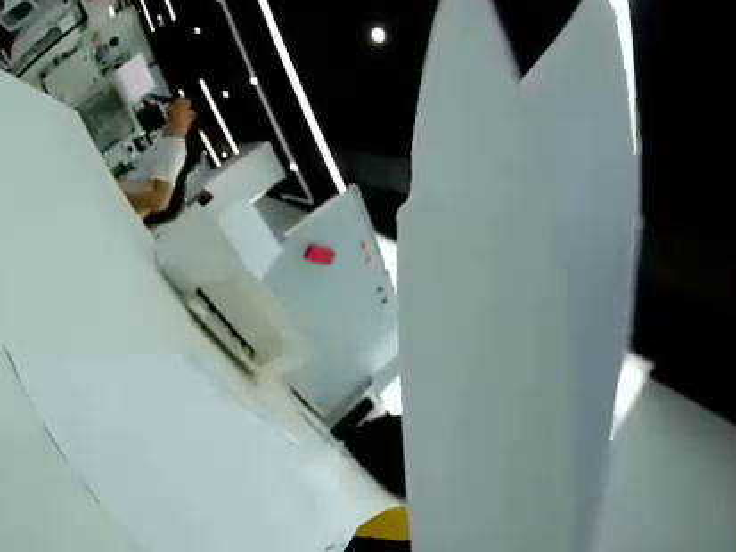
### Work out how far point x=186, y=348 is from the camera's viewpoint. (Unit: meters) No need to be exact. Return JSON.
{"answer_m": 0.4}

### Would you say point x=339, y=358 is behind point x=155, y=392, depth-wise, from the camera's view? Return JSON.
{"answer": true}

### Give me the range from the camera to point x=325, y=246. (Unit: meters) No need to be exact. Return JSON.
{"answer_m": 1.3}

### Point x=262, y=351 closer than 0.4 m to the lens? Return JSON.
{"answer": false}

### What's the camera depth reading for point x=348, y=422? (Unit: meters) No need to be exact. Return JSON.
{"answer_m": 1.5}

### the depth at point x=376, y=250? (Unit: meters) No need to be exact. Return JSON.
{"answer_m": 1.4}

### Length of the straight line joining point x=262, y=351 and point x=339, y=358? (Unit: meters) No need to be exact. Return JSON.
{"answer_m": 0.7}

